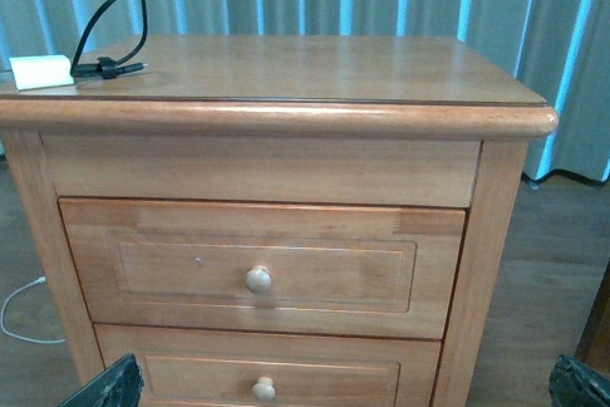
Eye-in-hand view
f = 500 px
Input: dist the wooden nightstand at pixel (x=270, y=216) to the drawer at pixel (x=300, y=269)? No need to be exact. Tell me briefly.
Output: ~6 cm
Input: Looking at this picture, how long is the drawer at pixel (x=300, y=269)? No need to be exact. Tell me briefly.
Output: 37 cm end to end.
Input: What's the camera's distance to the wooden nightstand? No need to be exact. Answer in a sentence.
Output: That's 45 cm.
